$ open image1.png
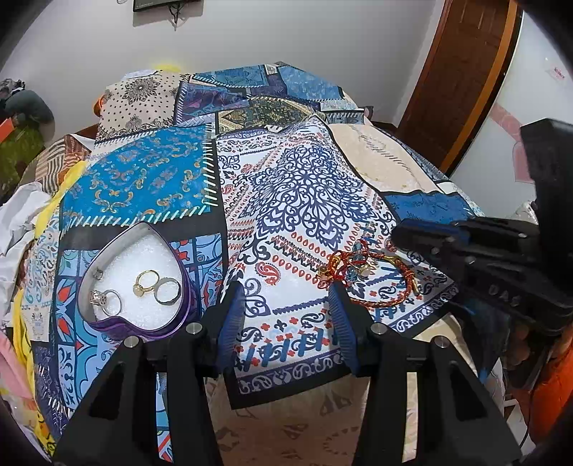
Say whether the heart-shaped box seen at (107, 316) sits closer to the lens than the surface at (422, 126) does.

yep

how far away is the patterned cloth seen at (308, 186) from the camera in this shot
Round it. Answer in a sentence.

As far as I can tell, the patterned cloth seen at (308, 186) is 19 cm from the camera.

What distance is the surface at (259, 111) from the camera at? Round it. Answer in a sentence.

The depth of the surface at (259, 111) is 41 cm.

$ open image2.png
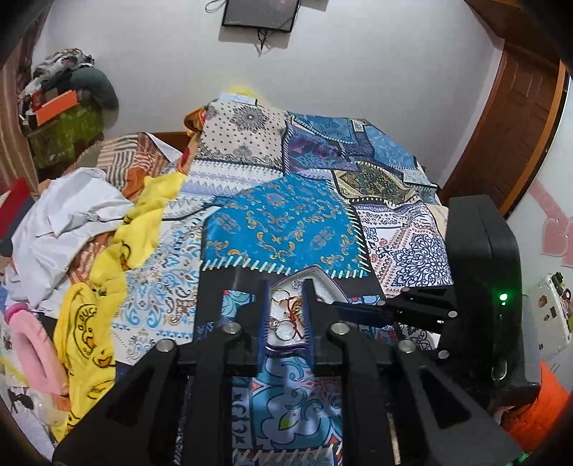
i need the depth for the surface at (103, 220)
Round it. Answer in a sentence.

As far as I can tell, the surface at (103, 220) is 42 cm from the camera.

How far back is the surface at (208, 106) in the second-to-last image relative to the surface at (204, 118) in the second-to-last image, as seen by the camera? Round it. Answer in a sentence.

The surface at (208, 106) in the second-to-last image is more remote from the camera than the surface at (204, 118) in the second-to-last image by 13 cm.

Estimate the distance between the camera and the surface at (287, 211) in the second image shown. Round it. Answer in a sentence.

From the lens, the surface at (287, 211) in the second image shown is about 32 cm away.

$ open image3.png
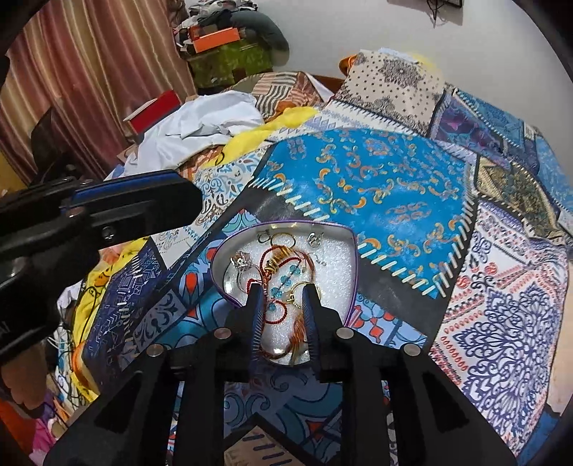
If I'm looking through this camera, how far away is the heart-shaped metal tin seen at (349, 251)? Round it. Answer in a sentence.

The heart-shaped metal tin seen at (349, 251) sits 15 cm from the camera.

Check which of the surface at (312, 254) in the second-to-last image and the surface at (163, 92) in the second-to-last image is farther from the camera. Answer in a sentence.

Of the two, the surface at (312, 254) in the second-to-last image and the surface at (163, 92) in the second-to-last image, the farther is the surface at (163, 92) in the second-to-last image.

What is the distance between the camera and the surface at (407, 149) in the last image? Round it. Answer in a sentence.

The surface at (407, 149) in the last image lies at roughly 24 cm from the camera.

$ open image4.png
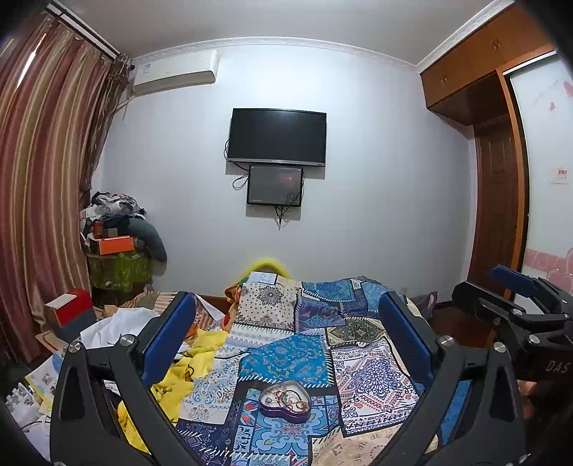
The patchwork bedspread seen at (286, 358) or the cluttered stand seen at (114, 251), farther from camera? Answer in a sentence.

Of the patchwork bedspread seen at (286, 358) and the cluttered stand seen at (114, 251), the more remote from the camera is the cluttered stand.

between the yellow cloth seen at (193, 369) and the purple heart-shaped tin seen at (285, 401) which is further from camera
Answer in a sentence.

As for the yellow cloth seen at (193, 369) and the purple heart-shaped tin seen at (285, 401), the farther away is the yellow cloth.

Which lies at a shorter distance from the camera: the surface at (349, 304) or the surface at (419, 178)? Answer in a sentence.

Between the surface at (349, 304) and the surface at (419, 178), the lens is nearest to the surface at (349, 304).

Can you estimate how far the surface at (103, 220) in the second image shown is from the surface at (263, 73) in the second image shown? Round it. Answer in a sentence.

The estimated distance from the surface at (103, 220) in the second image shown to the surface at (263, 73) in the second image shown is 121 cm.

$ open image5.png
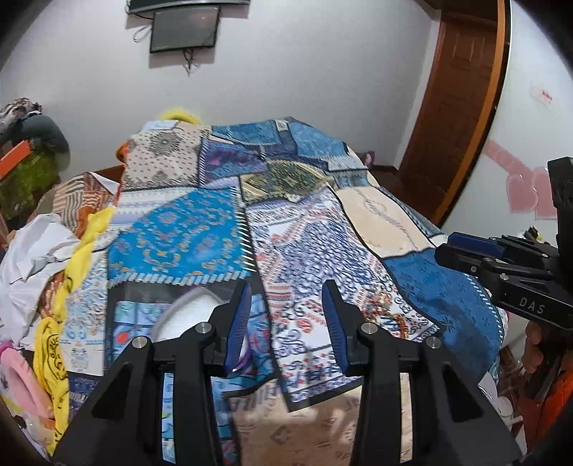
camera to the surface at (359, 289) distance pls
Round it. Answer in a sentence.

The range from the camera to the surface at (359, 289) is 24 cm.

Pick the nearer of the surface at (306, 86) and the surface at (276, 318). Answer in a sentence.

When the surface at (306, 86) and the surface at (276, 318) are compared by distance to the camera, the closer is the surface at (276, 318).

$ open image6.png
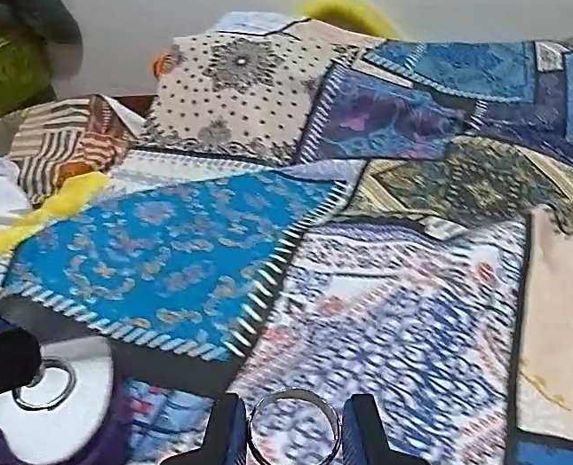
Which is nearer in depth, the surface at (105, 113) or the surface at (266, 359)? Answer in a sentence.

Comparing how far the surface at (105, 113) and the surface at (266, 359) are from the camera, the nearer is the surface at (266, 359).

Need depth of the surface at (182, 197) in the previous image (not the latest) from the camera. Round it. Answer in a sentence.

The camera is separated from the surface at (182, 197) in the previous image (not the latest) by 39 cm.

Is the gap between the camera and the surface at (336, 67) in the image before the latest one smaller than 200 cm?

yep

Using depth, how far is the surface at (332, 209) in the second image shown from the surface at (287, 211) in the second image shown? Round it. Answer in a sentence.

Taking depth into account, the surface at (332, 209) in the second image shown and the surface at (287, 211) in the second image shown are 8 cm apart.

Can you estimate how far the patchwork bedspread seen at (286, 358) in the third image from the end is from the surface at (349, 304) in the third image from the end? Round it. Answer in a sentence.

As the crow flies, the surface at (349, 304) in the third image from the end to the patchwork bedspread seen at (286, 358) in the third image from the end is 51 cm.

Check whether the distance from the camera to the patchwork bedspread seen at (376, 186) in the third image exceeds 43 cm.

nope

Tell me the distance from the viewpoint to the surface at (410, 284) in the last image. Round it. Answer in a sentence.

The surface at (410, 284) in the last image has a depth from the camera of 32 cm.

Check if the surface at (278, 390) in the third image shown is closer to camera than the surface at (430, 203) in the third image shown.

yep

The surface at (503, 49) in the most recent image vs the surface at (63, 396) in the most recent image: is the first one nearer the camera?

nope

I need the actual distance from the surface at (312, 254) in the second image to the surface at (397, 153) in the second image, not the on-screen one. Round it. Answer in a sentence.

A straight line from the surface at (312, 254) in the second image to the surface at (397, 153) in the second image would be 67 cm long.

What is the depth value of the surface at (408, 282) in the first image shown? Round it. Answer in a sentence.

Along the camera's viewing axis, the surface at (408, 282) in the first image shown is 14 cm out.

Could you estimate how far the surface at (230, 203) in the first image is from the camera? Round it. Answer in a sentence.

From the lens, the surface at (230, 203) in the first image is about 23 cm away.

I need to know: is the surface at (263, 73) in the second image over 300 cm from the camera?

nope

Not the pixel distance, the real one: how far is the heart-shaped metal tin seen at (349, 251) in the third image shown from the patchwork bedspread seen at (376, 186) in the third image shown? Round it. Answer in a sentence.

In the real scene, the heart-shaped metal tin seen at (349, 251) in the third image shown and the patchwork bedspread seen at (376, 186) in the third image shown are separated by 9 cm, point to point.

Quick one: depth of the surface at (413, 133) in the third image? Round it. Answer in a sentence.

The z-distance from the camera to the surface at (413, 133) in the third image is 34 cm.

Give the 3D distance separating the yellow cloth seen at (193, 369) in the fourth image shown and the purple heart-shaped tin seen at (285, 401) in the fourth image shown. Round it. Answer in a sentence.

Measured point to point, the yellow cloth seen at (193, 369) in the fourth image shown and the purple heart-shaped tin seen at (285, 401) in the fourth image shown are 29 cm apart.

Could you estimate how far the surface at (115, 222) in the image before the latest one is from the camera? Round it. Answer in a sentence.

From the lens, the surface at (115, 222) in the image before the latest one is about 41 cm away.

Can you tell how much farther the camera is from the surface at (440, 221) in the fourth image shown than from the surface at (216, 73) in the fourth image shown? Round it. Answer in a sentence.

Depth-wise, the surface at (440, 221) in the fourth image shown exceeds the surface at (216, 73) in the fourth image shown by 25 cm.

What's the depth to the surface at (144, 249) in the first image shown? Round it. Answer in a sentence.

The distance from the camera to the surface at (144, 249) in the first image shown is 16 cm.

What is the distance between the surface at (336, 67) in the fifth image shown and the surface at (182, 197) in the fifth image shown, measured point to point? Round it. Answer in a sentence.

The actual distance between the surface at (336, 67) in the fifth image shown and the surface at (182, 197) in the fifth image shown is close to 155 cm.

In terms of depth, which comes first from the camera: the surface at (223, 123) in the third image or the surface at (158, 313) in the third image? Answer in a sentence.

In the comparison between the surface at (223, 123) in the third image and the surface at (158, 313) in the third image, the closer to the camera is the surface at (158, 313) in the third image.

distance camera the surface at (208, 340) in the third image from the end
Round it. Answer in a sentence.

The z-distance from the camera to the surface at (208, 340) in the third image from the end is 65 cm.

